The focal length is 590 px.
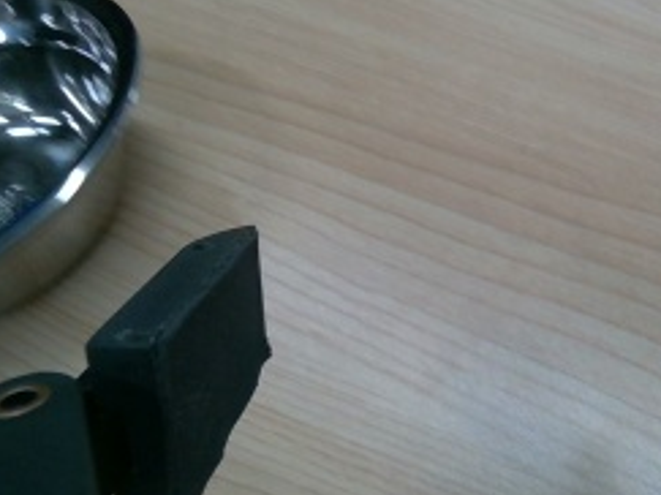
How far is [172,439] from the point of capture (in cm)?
7.0

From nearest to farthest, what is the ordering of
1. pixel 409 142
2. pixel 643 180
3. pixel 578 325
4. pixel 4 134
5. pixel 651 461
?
pixel 651 461 → pixel 578 325 → pixel 643 180 → pixel 409 142 → pixel 4 134

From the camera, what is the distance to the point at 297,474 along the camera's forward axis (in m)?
0.146

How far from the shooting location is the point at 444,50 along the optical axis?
0.222 meters

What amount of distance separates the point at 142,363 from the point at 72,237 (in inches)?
4.80

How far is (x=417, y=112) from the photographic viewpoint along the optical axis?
205mm

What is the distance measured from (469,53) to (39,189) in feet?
0.524

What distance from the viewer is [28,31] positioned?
0.707 feet

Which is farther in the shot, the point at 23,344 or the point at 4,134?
the point at 4,134

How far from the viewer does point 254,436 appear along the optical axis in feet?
0.504

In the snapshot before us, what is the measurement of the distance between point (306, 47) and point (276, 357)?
0.434 ft

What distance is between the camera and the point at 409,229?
0.585 feet

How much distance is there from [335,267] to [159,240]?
0.060 m

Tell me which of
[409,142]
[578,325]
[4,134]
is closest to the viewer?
[578,325]

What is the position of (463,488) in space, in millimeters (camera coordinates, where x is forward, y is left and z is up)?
(135, -31, -56)

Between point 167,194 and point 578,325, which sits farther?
point 167,194

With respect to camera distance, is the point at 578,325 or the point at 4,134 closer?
the point at 578,325

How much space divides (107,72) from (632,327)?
0.175 meters

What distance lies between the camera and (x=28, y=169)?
0.724 feet

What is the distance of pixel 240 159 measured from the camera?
0.688ft

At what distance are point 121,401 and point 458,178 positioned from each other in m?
0.138

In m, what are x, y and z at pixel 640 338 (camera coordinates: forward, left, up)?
(0.143, -0.080, -0.024)

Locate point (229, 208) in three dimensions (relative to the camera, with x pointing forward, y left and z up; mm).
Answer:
(198, 31, 13)
